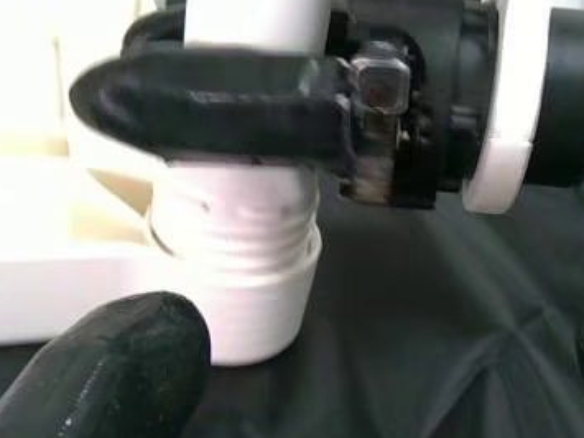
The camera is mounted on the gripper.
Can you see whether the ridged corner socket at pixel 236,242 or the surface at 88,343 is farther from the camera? The ridged corner socket at pixel 236,242
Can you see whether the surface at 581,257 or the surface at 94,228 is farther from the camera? The surface at 581,257
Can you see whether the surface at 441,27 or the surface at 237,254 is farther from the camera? The surface at 237,254
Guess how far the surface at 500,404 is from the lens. 19.8 centimetres
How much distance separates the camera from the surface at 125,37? 19.2 centimetres
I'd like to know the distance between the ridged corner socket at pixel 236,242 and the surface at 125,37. 6.6 centimetres
